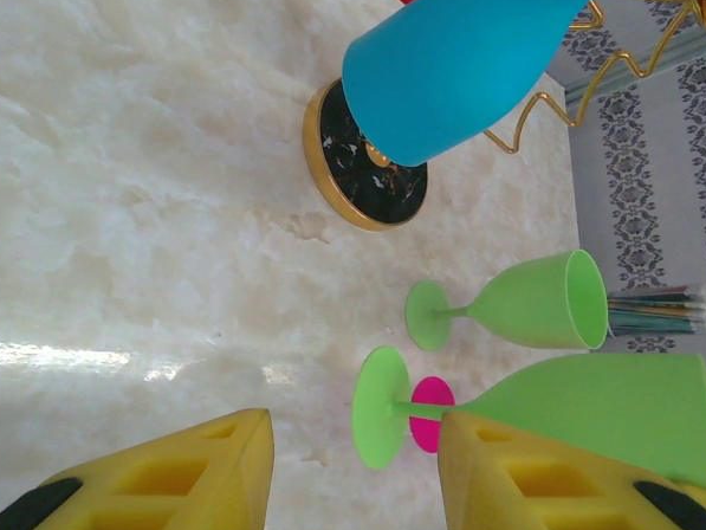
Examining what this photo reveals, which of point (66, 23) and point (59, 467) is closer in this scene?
point (59, 467)

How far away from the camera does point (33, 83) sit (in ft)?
0.920

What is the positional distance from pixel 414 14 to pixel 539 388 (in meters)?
0.195

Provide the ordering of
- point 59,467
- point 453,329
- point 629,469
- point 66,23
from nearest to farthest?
1. point 629,469
2. point 59,467
3. point 66,23
4. point 453,329

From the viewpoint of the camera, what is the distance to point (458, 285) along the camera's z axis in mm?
546

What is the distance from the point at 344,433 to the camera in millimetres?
398

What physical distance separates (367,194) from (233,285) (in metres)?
0.157

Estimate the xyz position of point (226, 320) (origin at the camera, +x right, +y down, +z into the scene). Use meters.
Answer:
(-0.093, 0.040, 0.341)

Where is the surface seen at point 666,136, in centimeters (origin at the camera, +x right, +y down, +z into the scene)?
(55.2, -22.6, 80.9)

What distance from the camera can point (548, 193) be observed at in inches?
29.98

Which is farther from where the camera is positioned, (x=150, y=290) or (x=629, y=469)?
(x=150, y=290)

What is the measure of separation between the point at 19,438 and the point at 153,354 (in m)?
0.081

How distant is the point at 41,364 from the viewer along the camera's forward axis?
260 mm

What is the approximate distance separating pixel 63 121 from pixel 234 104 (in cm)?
12.9

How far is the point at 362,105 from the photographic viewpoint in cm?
25.3

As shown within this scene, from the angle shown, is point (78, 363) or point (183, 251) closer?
point (78, 363)

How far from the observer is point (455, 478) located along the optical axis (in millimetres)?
81

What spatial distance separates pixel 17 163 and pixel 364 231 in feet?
0.919

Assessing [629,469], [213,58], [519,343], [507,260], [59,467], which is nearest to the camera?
[629,469]

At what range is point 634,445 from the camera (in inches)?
7.59

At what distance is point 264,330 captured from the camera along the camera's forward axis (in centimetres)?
36.1

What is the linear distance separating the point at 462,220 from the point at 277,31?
301 mm

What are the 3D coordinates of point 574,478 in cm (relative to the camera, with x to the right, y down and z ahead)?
(3.3, 3.2, 6.8)
